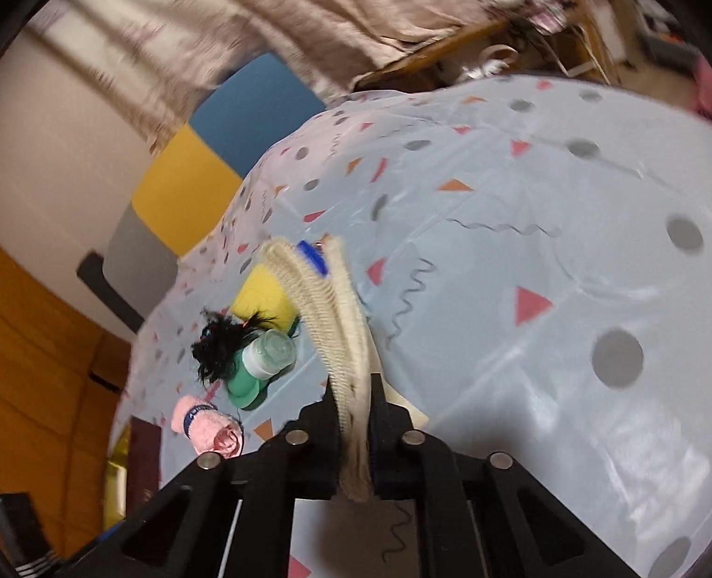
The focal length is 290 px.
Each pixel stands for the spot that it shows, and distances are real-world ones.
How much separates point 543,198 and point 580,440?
0.165 m

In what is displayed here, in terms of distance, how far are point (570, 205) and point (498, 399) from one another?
0.474 feet

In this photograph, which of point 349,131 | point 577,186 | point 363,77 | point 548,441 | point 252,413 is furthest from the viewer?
point 363,77

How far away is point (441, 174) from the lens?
0.832 ft

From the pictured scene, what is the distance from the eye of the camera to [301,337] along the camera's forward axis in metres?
0.254

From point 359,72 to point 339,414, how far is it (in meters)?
1.143

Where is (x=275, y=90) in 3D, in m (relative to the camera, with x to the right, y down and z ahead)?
(-0.262, -0.664, 0.756)

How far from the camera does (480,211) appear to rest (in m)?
0.203

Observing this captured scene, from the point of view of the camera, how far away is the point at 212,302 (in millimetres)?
454

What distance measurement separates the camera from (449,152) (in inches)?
10.55

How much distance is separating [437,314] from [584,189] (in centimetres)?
15.1

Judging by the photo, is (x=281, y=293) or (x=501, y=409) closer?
(x=501, y=409)

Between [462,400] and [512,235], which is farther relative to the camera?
[512,235]

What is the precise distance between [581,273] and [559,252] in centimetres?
2.2

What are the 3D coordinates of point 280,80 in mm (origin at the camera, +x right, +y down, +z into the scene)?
(-248, -705, 744)

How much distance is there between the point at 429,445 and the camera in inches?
2.81

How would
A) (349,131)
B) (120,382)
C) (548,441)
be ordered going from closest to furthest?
(548,441) → (349,131) → (120,382)

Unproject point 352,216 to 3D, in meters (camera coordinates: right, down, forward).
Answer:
(-0.004, -0.082, 0.318)

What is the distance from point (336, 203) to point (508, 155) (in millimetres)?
220

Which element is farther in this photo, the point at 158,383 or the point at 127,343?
the point at 127,343

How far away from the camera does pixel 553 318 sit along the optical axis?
12.8cm

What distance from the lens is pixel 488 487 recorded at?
56 millimetres

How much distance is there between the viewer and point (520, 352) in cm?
13.1
